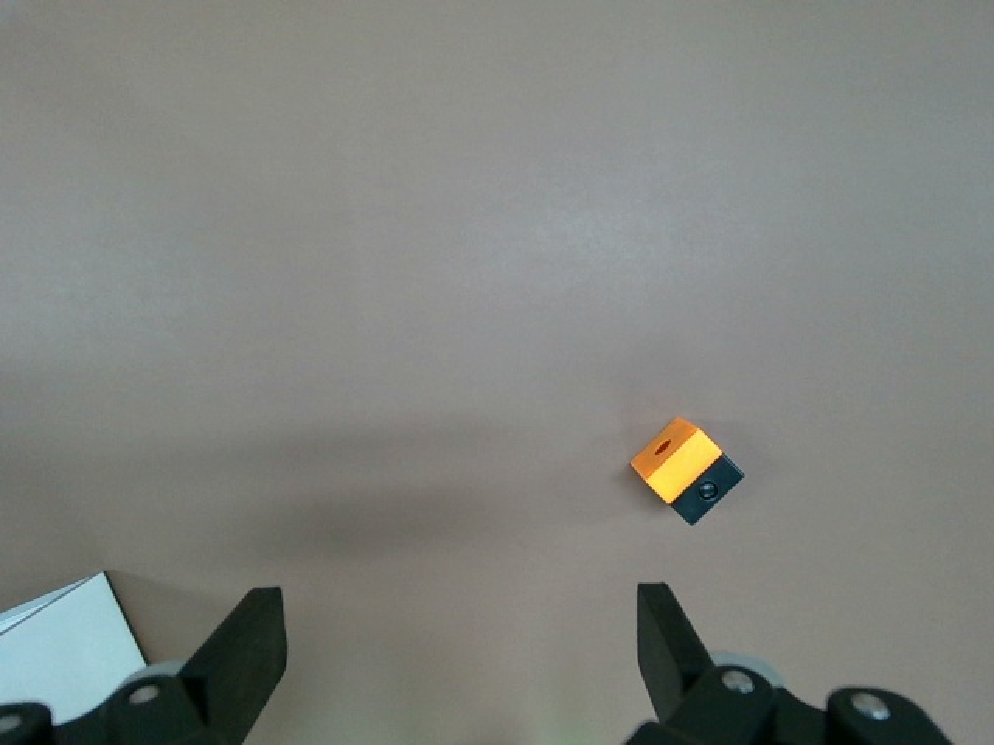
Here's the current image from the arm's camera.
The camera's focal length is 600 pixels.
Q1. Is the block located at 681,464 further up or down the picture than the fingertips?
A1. The block located at 681,464 is further up in the picture.

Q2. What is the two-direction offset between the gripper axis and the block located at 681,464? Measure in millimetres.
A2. Go 185 mm right and 72 mm down.

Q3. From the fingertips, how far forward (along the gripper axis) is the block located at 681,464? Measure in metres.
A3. Roughly 0.395 m ahead of the tips.

